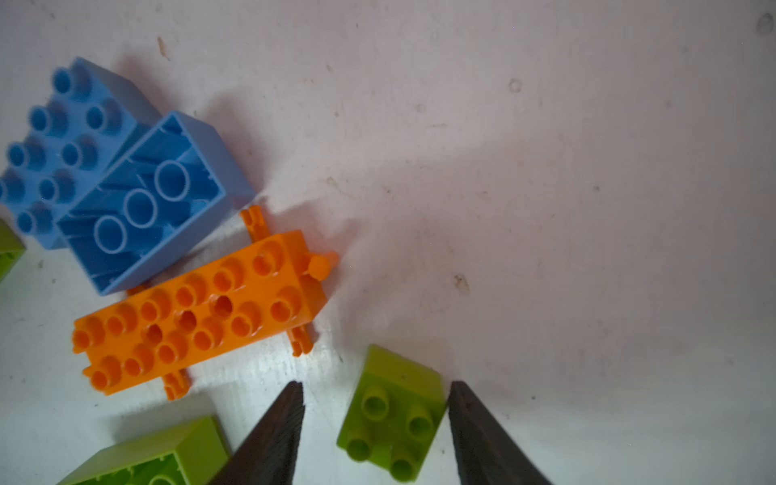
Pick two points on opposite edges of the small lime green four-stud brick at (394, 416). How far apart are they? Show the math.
Actual size ≈ 2.9 cm
Opposite edges: (352, 398), (436, 434)
Size in pixels = √((436 − 352)² + (434 − 398)²) = 91 px
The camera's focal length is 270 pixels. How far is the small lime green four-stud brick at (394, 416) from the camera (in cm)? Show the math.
Distance = focal length × actual size / size in pixels = 270 × 2.9 / 91 = 8.6 cm
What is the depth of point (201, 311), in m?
0.10
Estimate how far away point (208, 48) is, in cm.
11.1
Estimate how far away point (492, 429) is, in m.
0.07
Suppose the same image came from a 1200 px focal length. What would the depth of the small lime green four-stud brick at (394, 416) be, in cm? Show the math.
Distance = focal length × actual size / size in pixels = 1200 × 2.9 / 91 = 38.2 cm
